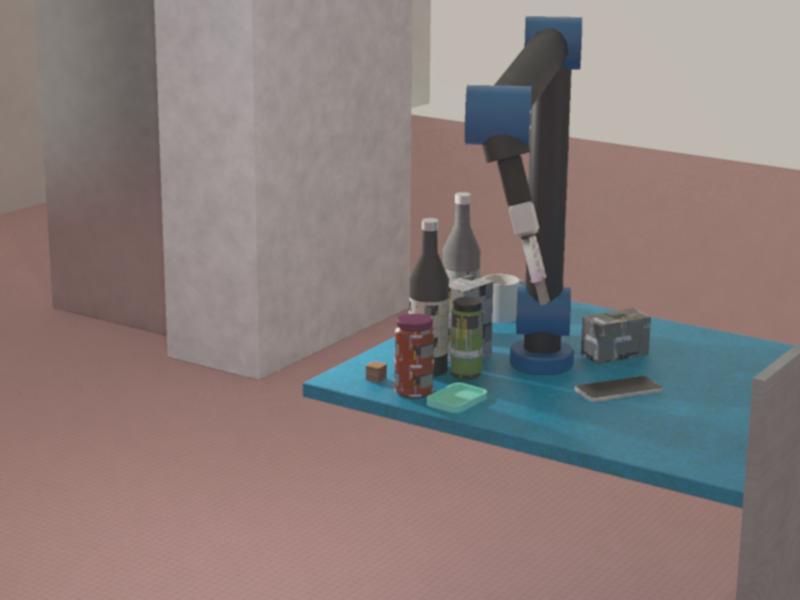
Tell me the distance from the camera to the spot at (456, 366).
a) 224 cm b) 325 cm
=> b) 325 cm
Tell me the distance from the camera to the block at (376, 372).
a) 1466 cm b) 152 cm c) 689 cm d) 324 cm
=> d) 324 cm
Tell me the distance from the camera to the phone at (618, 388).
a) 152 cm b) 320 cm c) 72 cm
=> b) 320 cm
